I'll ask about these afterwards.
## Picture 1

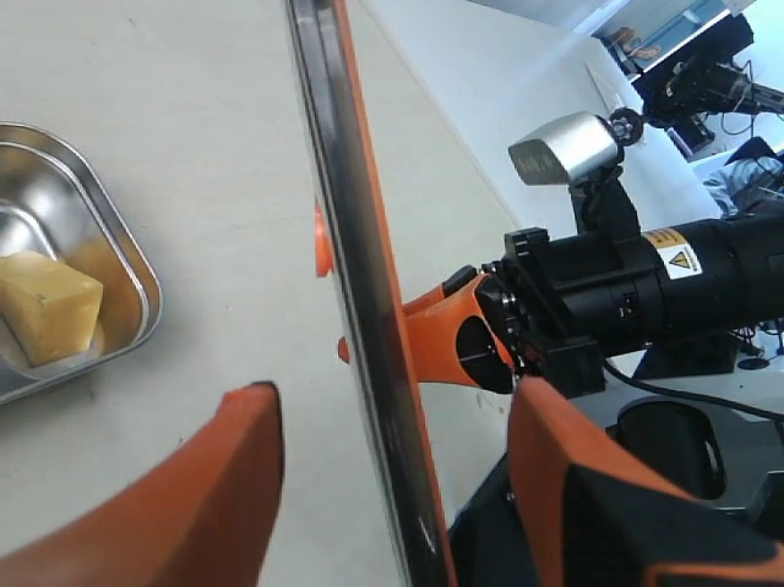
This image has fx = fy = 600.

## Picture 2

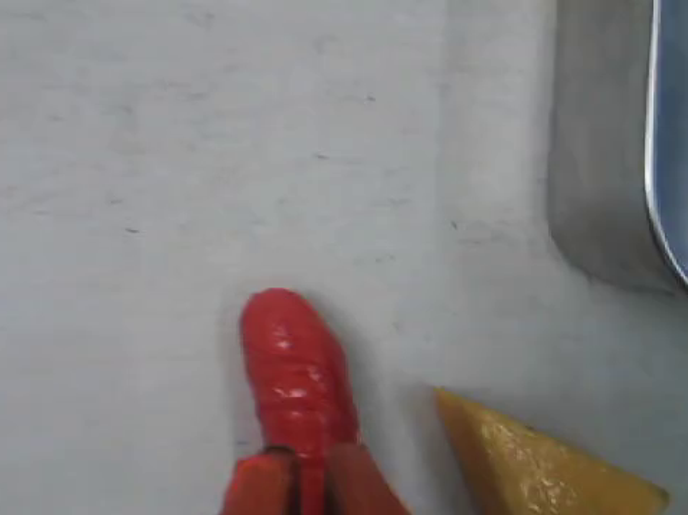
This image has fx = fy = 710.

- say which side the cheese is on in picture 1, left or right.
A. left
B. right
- A
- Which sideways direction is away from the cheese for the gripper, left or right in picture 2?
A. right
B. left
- B
